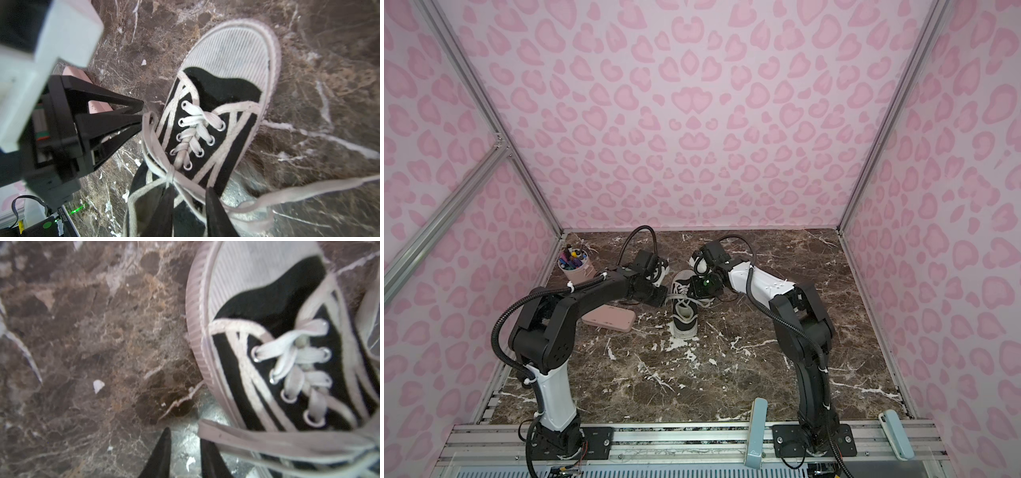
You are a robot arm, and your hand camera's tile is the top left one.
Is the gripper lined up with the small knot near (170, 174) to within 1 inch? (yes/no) Yes.
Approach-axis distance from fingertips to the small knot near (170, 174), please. Around 0.6 inches.
